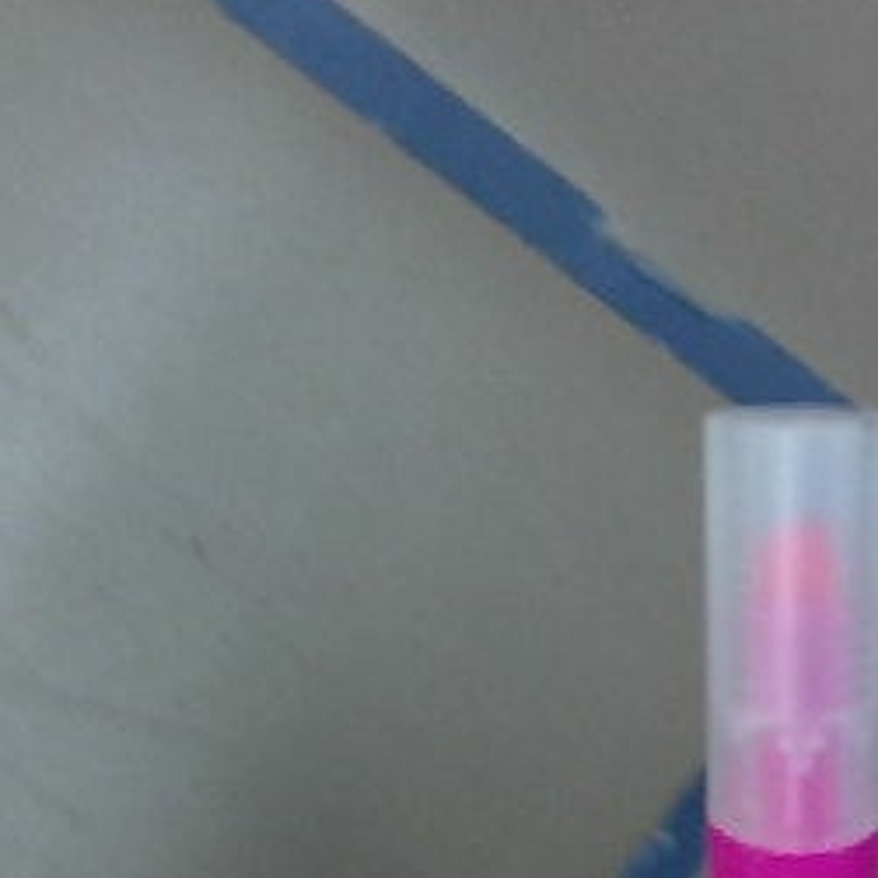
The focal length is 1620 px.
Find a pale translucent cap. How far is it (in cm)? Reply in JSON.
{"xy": [792, 477], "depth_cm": 13.4}
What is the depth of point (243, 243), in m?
0.21
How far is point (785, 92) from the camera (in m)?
0.21
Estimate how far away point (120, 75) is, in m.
0.21
